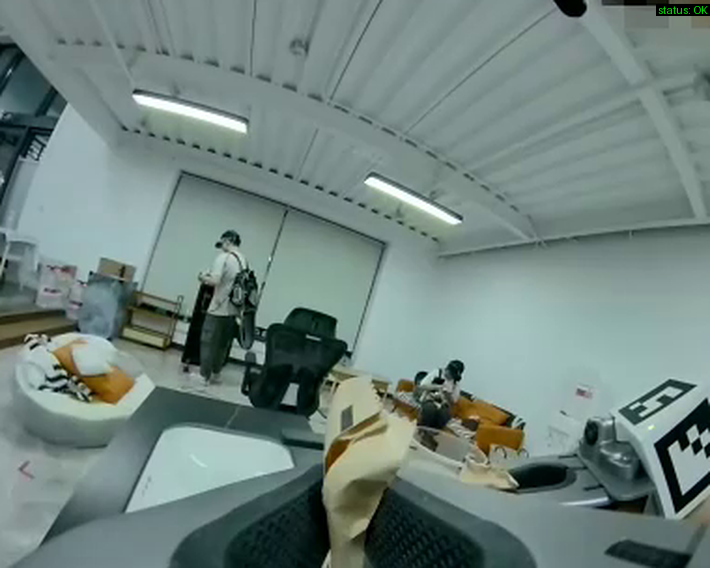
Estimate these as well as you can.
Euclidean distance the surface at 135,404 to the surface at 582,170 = 4.03 m.
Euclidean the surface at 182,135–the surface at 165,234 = 1.54 m.
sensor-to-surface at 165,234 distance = 3.99 m.
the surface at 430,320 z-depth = 4.93 m.
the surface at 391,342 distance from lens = 5.00 m.
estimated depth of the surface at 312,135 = 3.18 m.
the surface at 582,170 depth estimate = 2.19 m.
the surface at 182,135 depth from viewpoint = 3.67 m.
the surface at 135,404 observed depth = 1.44 m.
